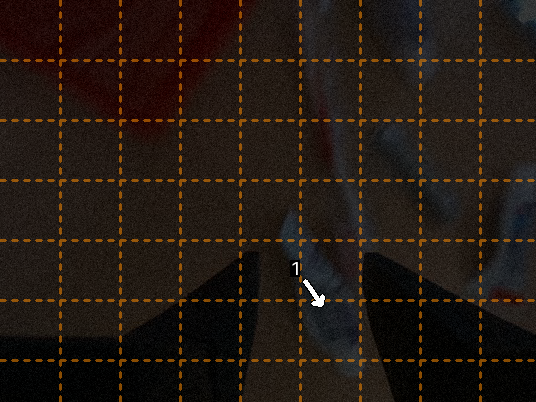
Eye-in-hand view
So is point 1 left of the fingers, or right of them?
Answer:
right
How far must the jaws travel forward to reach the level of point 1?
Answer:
about 7.3 cm
